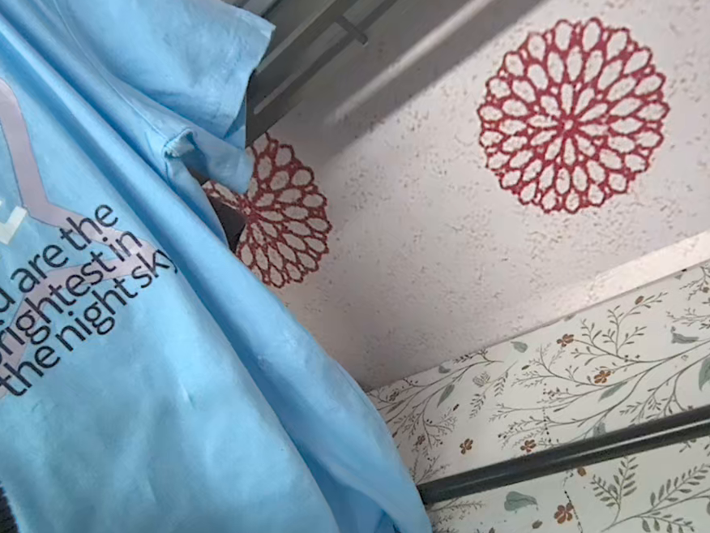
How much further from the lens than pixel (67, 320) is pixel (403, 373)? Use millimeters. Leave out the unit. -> 375
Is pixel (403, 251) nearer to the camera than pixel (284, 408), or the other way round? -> pixel (284, 408)
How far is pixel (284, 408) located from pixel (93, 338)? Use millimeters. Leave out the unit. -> 140
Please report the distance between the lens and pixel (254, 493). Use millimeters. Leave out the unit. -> 404
